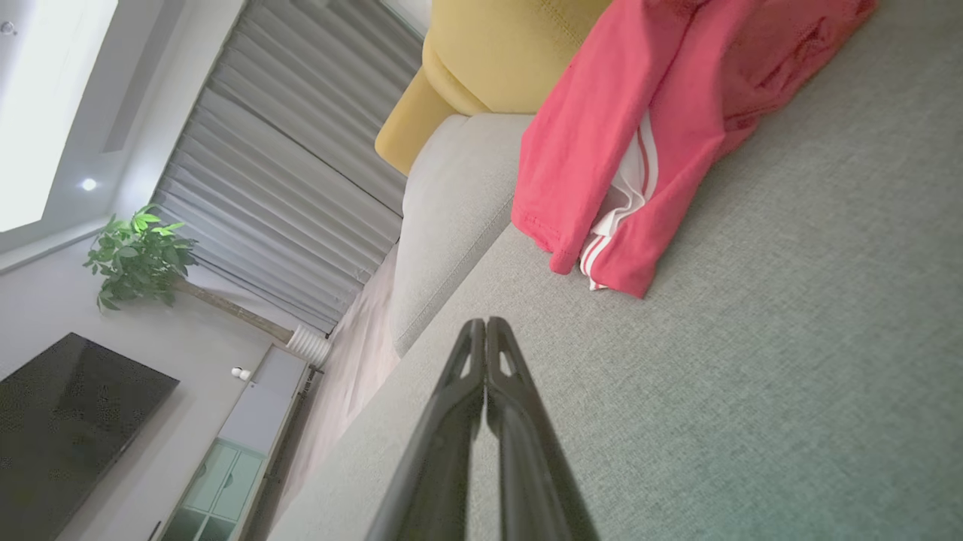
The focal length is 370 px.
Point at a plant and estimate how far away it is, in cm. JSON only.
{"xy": [136, 256], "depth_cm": 281.3}
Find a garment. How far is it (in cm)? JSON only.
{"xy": [639, 128], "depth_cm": 21.1}
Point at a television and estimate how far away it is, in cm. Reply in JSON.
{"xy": [68, 421], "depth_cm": 195.7}
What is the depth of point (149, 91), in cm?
289.9
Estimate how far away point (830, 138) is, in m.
0.165
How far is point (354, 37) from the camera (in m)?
3.154
